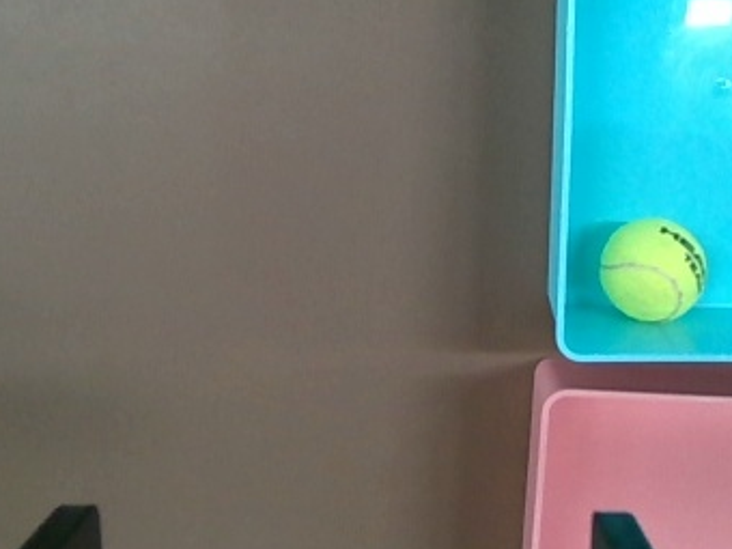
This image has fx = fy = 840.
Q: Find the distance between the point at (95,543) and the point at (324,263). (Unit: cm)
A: It comes to 41.7 cm.
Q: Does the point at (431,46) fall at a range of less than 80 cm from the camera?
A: yes
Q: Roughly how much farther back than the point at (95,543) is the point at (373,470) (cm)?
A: 43.5 cm more distance.
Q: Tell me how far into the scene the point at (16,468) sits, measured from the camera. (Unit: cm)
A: The camera is 60.5 cm from the point at (16,468).
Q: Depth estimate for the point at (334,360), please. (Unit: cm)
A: Around 57.8 cm.
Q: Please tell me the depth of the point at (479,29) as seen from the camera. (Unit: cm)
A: 53.5 cm.
